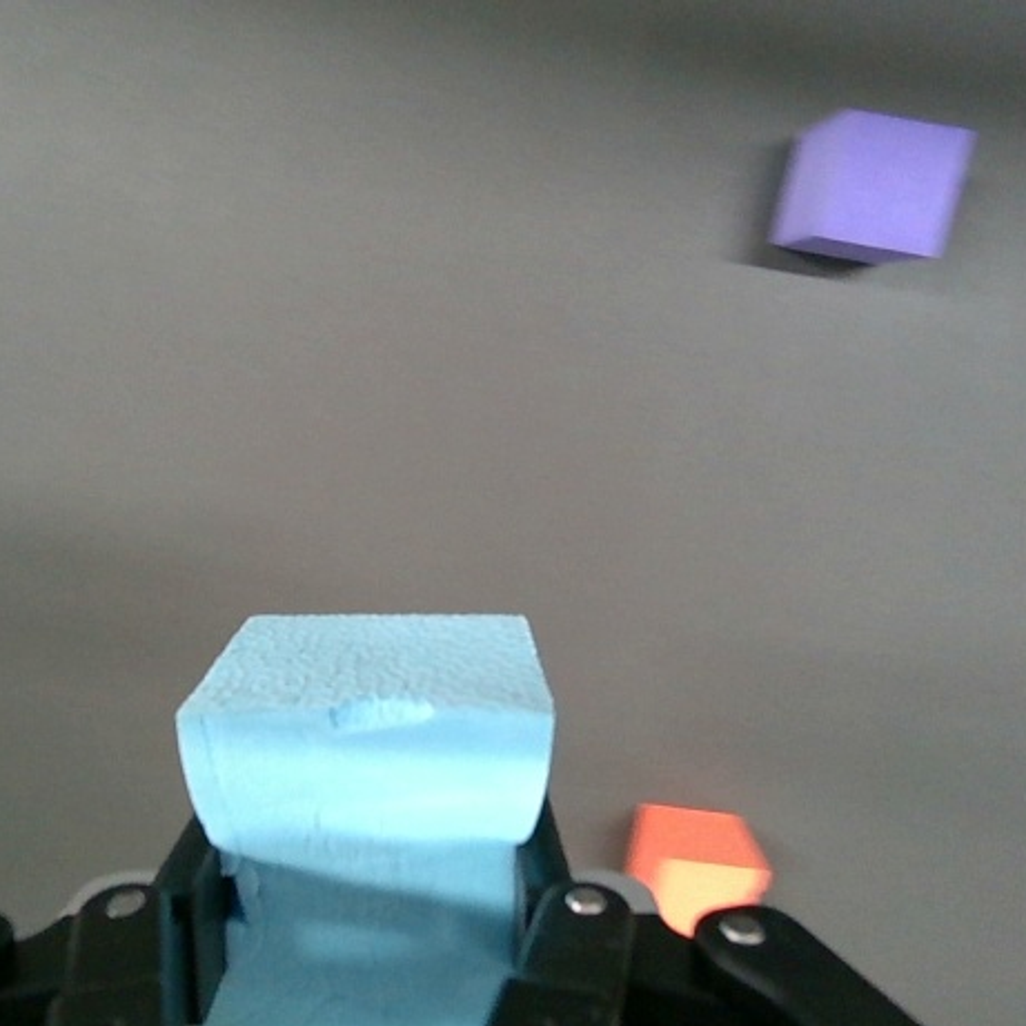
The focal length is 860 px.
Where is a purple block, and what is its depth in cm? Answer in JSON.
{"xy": [869, 183], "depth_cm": 42.2}
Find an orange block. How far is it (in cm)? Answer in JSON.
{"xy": [695, 866], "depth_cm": 51.9}
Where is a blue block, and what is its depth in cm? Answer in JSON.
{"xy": [363, 733], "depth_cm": 13.1}
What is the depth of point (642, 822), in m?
0.566
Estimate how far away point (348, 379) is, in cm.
51.4
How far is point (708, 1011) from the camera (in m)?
0.102
